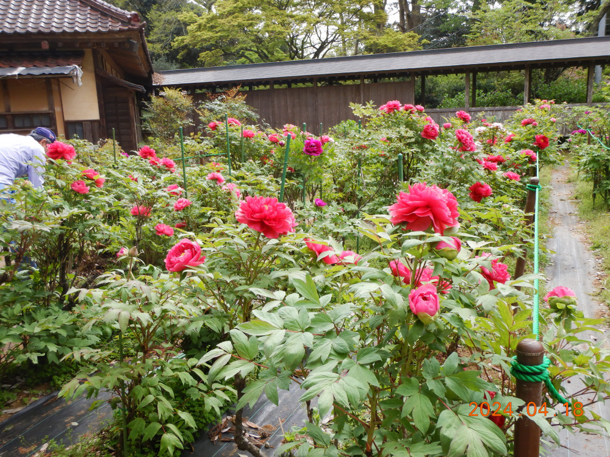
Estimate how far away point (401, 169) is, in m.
2.863
